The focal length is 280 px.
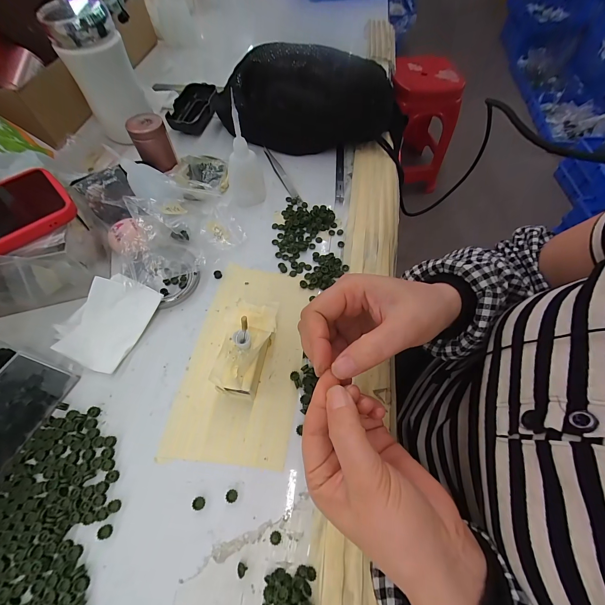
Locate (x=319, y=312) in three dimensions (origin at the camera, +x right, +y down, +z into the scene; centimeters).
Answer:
(1.2, 0.7, 19.7)

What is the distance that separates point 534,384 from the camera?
0.188 m

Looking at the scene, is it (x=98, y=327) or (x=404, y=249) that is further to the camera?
(x=404, y=249)

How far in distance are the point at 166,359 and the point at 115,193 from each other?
218mm

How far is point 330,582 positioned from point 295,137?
18.73 inches

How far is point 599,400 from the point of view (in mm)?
157

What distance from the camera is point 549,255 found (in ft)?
0.978

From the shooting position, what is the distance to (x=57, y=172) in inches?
14.00

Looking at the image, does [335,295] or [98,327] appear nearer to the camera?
[335,295]

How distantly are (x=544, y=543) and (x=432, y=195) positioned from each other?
1.671 meters

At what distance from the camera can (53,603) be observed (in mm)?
191

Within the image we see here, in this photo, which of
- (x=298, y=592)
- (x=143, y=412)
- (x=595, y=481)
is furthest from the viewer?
(x=143, y=412)

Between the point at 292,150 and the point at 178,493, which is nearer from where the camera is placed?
the point at 178,493

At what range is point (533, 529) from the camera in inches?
6.18

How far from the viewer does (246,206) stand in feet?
1.236

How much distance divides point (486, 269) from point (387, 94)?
0.318m

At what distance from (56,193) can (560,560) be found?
43.6 centimetres

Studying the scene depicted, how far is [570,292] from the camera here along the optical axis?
202 millimetres

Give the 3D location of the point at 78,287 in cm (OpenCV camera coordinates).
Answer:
(-23.2, -1.6, 29.4)

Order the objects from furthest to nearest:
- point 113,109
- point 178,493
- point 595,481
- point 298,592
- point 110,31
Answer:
1. point 113,109
2. point 110,31
3. point 178,493
4. point 298,592
5. point 595,481

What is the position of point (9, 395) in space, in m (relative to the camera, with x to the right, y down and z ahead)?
(-0.241, 0.076, 0.234)

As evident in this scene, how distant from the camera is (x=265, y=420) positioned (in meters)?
0.253

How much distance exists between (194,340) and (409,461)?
216 millimetres
